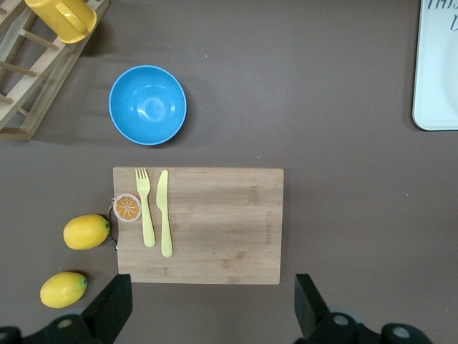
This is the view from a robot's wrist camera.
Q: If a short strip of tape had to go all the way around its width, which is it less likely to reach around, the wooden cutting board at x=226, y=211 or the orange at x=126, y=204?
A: The wooden cutting board
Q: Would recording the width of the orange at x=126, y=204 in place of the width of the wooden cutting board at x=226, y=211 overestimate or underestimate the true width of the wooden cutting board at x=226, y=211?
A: Underestimate
